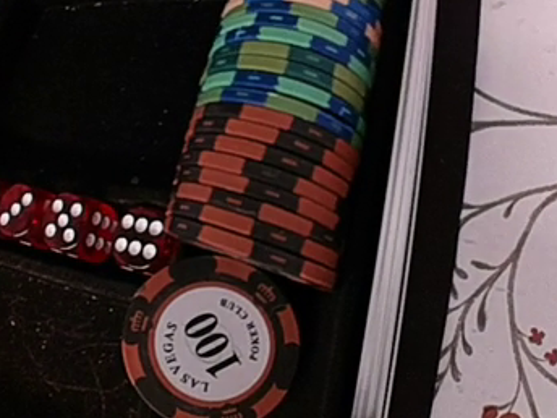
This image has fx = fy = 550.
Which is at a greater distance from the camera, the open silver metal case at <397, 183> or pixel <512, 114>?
Pixel <512, 114>

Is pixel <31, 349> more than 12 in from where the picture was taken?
No

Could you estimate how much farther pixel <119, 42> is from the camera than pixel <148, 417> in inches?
Roughly 1.9 in

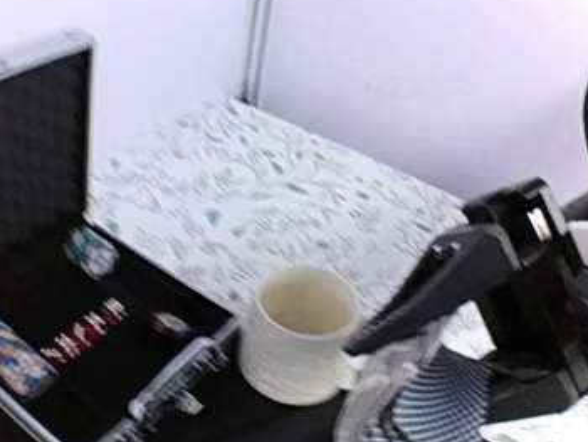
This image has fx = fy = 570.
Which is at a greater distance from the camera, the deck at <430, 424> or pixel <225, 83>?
Pixel <225, 83>

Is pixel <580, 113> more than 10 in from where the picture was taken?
Yes

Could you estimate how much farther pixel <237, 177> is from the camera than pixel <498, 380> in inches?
Roughly 20.3 in

